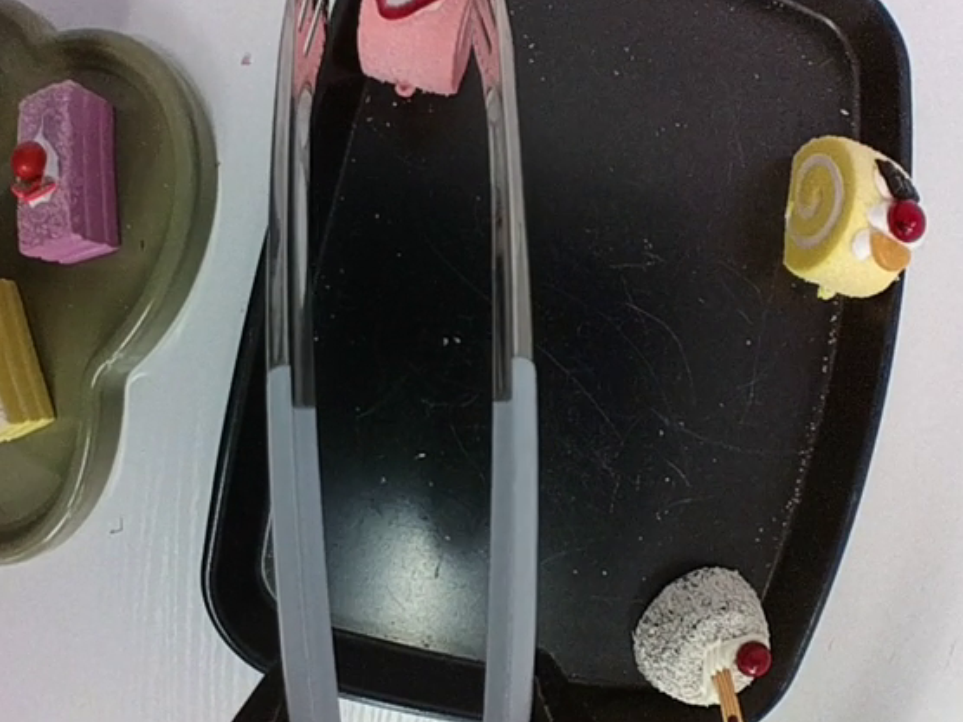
How far do I shift left or right to line up with the yellow roll cake at pixel 849,217?
(A) right: 5.9 in
(B) left: 5.9 in
A
fingers -> the pink cake at pixel 414,32: lateral, vertical, depth?
(A) right: 0.1 in, then up: 4.4 in, then forward: 5.1 in
(B) right: 0.1 in, then down: 4.4 in, then forward: 5.1 in
A
Along the tool's up/down axis, how far is the cherry at pixel 754,660 from the gripper's pointing line?
(A) up: 3.2 in
(B) down: 3.2 in
B
Along the direction of approach, how far does the black tray at pixel 657,307 lie ahead of the tips?
(A) 10.3 in
(B) 37.1 in
(C) 19.6 in
(D) 5.4 in
D
alignment move for the black tray at pixel 657,307?
(A) right: 3.6 in, then up: 0.7 in
(B) left: 3.6 in, then up: 0.7 in
A
